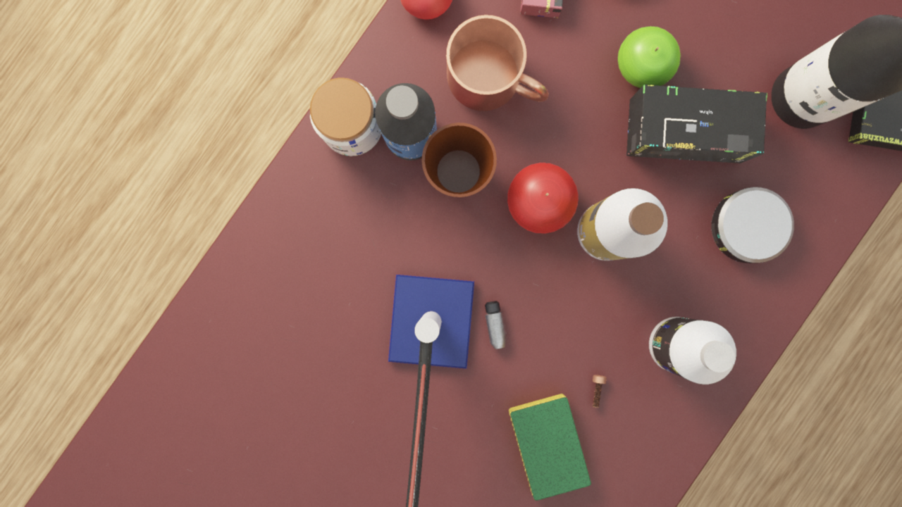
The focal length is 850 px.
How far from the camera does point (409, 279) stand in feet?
3.188

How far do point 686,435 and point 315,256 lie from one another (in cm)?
47.6

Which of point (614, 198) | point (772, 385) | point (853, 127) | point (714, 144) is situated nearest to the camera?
point (614, 198)

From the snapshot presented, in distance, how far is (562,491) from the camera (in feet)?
3.110

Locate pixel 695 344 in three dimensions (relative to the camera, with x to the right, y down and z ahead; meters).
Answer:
(0.245, 0.092, 0.855)

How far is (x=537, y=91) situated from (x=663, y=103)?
13.6cm

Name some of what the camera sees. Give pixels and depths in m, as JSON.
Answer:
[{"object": "bottle", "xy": [623, 226], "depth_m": 0.812}, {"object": "plug", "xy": [495, 324], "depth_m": 0.965}]

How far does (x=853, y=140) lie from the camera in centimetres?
97.9

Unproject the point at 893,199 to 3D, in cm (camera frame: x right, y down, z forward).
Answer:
(83.6, -10.2, 161.1)

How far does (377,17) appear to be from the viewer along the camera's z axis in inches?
39.22

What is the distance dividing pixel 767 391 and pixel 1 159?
59.49 inches

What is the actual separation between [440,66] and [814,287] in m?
0.504

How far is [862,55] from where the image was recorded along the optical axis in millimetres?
789

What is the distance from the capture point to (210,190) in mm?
1612

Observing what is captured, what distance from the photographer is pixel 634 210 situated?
0.782m

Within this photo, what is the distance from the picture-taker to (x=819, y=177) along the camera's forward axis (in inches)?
38.98

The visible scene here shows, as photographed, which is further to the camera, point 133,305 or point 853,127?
point 133,305

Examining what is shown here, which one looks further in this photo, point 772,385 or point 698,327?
point 772,385
